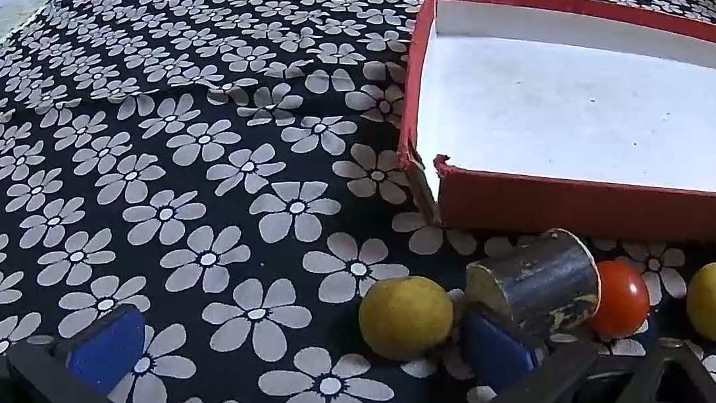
(1) The yellow-green fruit at x=405, y=315 is how far from the camera in inches? Round it. Digits only.
Solution: 5
(2) Would the yellow-green fruit at x=405, y=315 go between two walls 0.5 inches apart? (yes/no)
Solution: No.
(3) Out of the tray at x=595, y=118 and the red tomato at x=624, y=309, which is closer in?
Solution: red tomato
